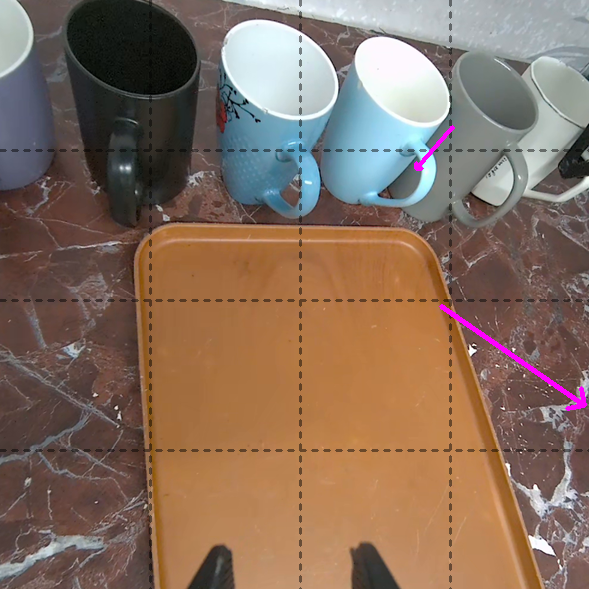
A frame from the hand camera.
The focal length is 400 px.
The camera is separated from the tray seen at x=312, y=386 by 0.308 m.
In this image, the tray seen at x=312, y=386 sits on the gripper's right.
